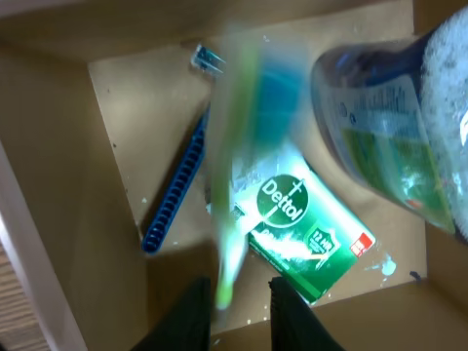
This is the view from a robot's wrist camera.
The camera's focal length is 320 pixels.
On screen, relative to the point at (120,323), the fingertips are higher.
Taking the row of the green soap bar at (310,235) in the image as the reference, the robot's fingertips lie below it.
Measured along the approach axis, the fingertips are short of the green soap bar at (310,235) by 6.9 cm.
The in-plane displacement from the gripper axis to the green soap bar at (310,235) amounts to 3.7 cm right and 3.1 cm down.
